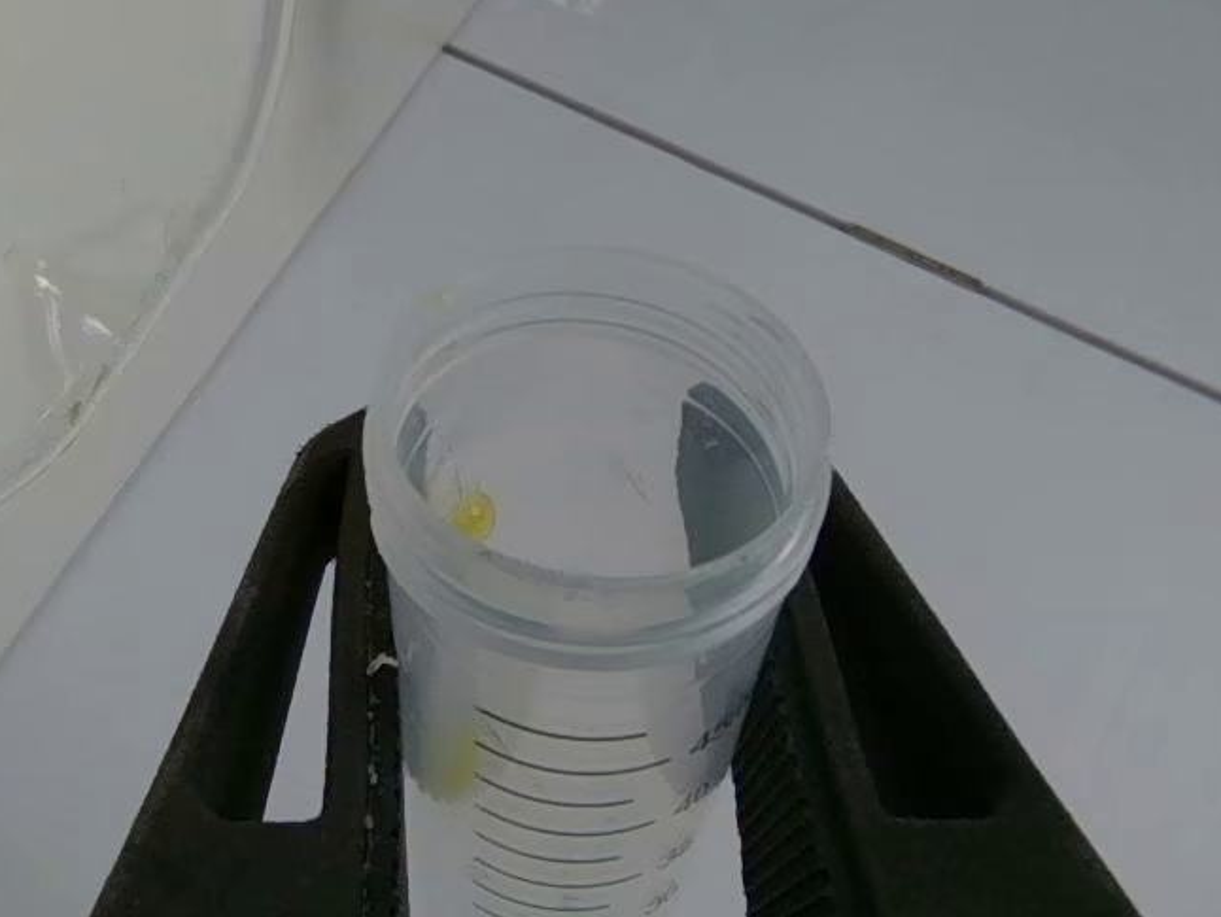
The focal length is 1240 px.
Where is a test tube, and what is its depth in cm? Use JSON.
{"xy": [581, 600], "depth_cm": 12.0}
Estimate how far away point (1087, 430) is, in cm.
36.7
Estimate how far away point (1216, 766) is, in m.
0.332
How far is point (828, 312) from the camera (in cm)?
38.3
